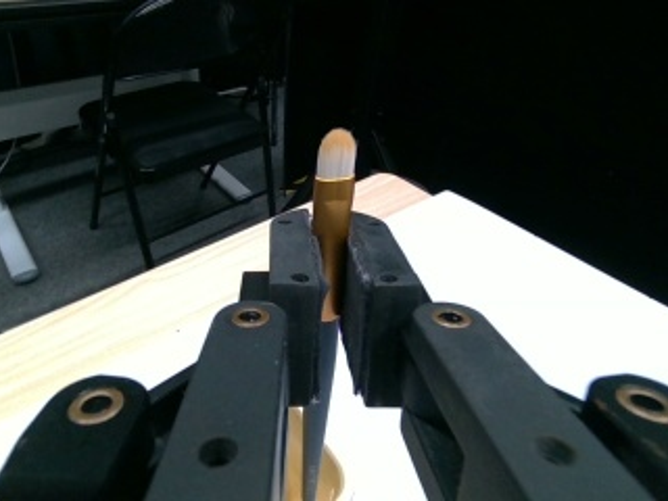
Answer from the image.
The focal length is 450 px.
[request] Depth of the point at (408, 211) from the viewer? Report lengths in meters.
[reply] around 0.551 m
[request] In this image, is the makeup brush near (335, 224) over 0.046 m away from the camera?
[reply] yes
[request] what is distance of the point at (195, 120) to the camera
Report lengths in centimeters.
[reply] around 113.6 cm
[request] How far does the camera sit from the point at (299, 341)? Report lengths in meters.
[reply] around 0.083 m
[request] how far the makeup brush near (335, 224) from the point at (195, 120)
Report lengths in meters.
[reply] around 1.143 m
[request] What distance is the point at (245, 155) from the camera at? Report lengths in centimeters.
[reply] around 184.4 cm
